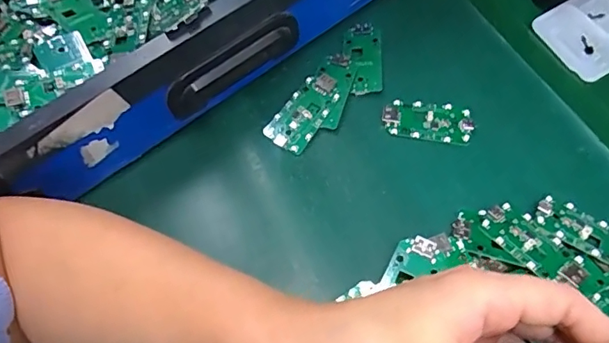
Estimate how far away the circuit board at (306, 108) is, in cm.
35.2
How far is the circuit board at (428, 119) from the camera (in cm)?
35.1
